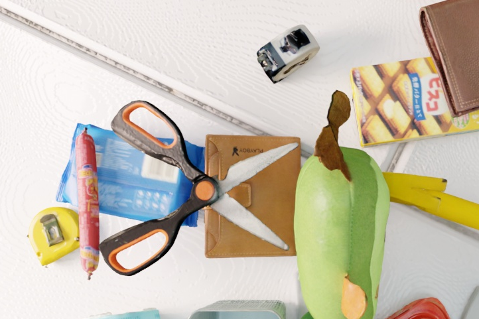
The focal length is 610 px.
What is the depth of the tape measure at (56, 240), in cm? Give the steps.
Edge pixels: (47, 208), (47, 265)
Physical size: about 6.3 cm
Size in pixels = 265 - 208 = 57 px
Distance from the camera = focal length * physical size / size in pixels = 610 * 6.3 / 57 = 67.4 cm
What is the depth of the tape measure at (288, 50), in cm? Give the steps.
Edge pixels: (262, 69), (313, 35)
Physical size: about 6.5 cm
Size in pixels = sqrt((313 - 262)^2 + (69 - 35)^2) = 61 px
Distance from the camera = focal length * physical size / size in pixels = 610 * 6.5 / 61 = 65.0 cm
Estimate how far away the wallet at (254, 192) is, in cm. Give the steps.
Edge pixels: (252, 136), (252, 257)
Physical size: about 13.0 cm
Size in pixels = 257 - 136 = 121 px
Distance from the camera = focal length * physical size / size in pixels = 610 * 13.0 / 121 = 65.5 cm
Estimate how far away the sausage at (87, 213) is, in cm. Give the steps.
Edge pixels: (82, 130), (90, 279)
Physical size: about 15.2 cm
Size in pixels = sqrt((90 - 82)^2 + (279 - 130)^2) = 149 px
Distance from the camera = focal length * physical size / size in pixels = 610 * 15.2 / 149 = 62.2 cm
